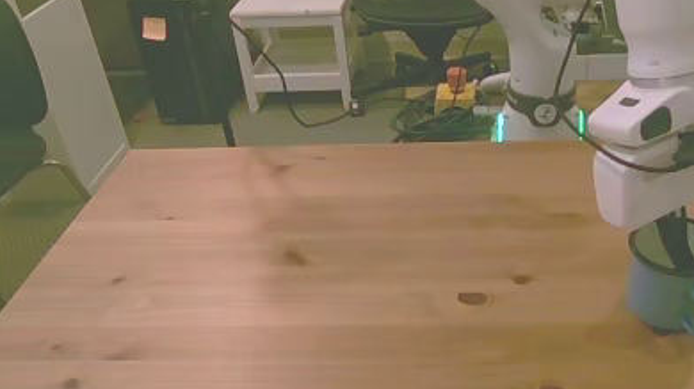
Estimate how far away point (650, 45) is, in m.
0.588
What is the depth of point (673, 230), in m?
0.658
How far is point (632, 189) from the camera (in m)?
0.612
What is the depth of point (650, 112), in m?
0.585
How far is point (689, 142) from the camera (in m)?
0.630
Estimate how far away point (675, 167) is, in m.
0.627
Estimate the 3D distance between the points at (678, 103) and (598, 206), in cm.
11.6
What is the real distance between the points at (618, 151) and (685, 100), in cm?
6.9
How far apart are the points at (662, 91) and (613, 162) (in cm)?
7.2
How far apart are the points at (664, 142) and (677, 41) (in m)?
0.085
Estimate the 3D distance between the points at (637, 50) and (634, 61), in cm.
1.1
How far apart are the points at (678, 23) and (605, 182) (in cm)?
14.4
